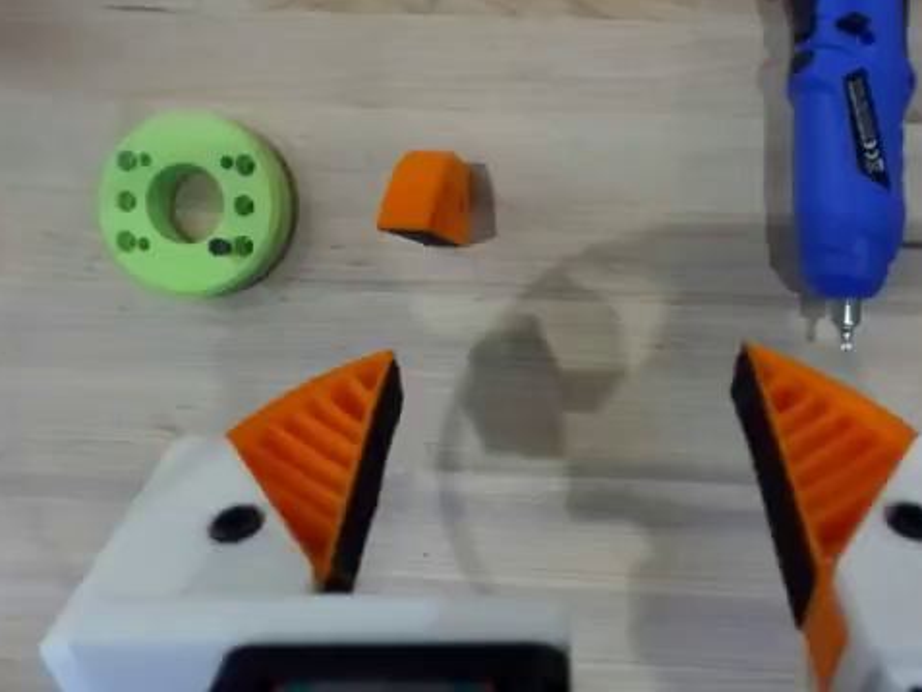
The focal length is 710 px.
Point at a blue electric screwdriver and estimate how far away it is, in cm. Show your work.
Location: (853, 80)
Edges: (795, 173), (901, 173)
Size in pixels = 901 - 795 = 106 px
Actual size ≈ 4.4 cm
Distance = focal length * actual size / size in pixels = 710 * 4.4 / 106 = 29.5 cm
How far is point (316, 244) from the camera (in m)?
0.355
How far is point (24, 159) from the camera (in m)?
0.359
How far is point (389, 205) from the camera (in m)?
0.271
